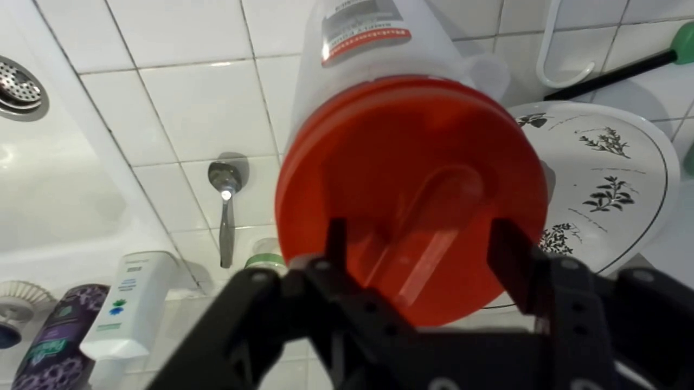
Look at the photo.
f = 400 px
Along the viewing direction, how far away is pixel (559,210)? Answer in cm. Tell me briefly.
Relative to the camera, pixel (559,210) sits at a depth of 49.2 centimetres.
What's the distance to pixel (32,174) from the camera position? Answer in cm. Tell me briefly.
In camera coordinates, pixel (32,174) has a depth of 68.0 centimetres.
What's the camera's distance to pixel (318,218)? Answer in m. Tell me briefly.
In camera coordinates, pixel (318,218) has a depth of 0.164 metres.
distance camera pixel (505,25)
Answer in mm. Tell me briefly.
Pixel (505,25) lies at roughly 354 millimetres from the camera.
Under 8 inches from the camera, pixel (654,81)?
No
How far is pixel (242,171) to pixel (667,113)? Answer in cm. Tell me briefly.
The 3D distance between pixel (242,171) and pixel (667,113) comes to 46.6 centimetres.
